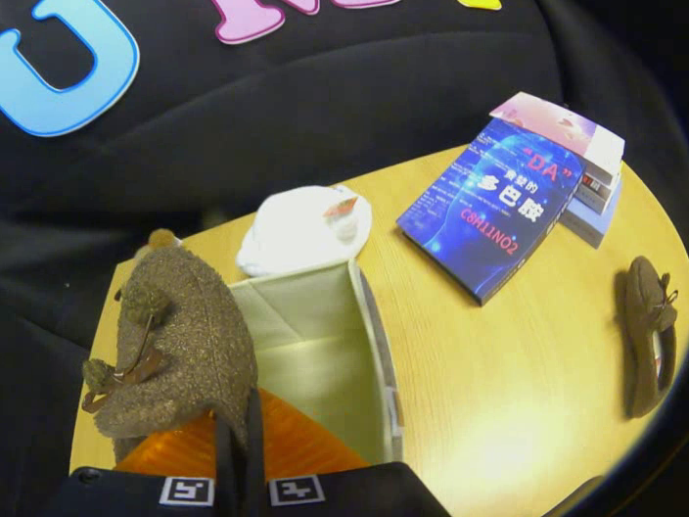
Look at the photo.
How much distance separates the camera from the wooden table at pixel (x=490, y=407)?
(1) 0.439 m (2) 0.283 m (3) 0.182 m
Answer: 2
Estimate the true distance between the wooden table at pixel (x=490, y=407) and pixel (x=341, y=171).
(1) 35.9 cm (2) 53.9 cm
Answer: 2
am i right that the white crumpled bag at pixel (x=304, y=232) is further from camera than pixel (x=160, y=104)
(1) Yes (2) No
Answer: 2
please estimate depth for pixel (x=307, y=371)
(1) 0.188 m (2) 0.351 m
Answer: 2
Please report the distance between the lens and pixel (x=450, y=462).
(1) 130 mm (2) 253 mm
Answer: 2
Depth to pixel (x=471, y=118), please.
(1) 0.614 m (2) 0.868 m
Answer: 1
